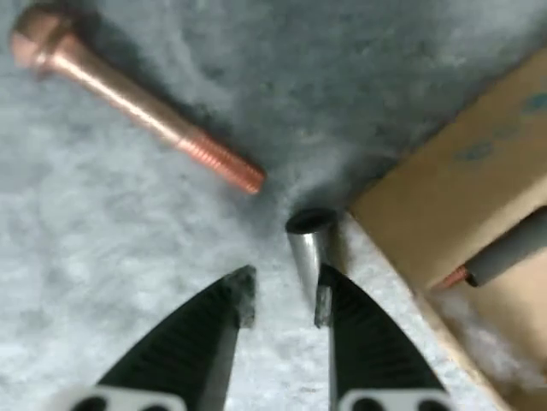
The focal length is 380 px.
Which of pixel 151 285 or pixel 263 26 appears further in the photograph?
pixel 151 285

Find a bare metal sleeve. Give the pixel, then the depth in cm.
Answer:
(308,247), 12.8 cm

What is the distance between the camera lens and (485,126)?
121mm

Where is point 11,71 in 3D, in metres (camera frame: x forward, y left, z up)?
(0.102, 0.072, 0.035)

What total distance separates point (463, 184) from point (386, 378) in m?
0.06

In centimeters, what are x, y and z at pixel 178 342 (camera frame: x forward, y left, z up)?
(9.1, 2.5, -3.2)

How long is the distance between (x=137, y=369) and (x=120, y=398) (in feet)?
0.04

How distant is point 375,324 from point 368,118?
2.62 inches

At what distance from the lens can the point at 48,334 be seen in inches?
5.19

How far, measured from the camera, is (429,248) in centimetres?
9.9

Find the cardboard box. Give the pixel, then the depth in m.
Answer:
(445,197), 0.109 m

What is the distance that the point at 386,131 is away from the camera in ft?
0.43

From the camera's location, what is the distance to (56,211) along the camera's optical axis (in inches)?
4.63

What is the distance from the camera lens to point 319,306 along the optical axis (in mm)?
113

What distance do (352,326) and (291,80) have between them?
74 millimetres

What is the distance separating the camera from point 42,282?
125 millimetres

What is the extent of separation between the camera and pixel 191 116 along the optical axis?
4.56 inches

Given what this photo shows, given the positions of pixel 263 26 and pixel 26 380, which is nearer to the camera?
pixel 263 26
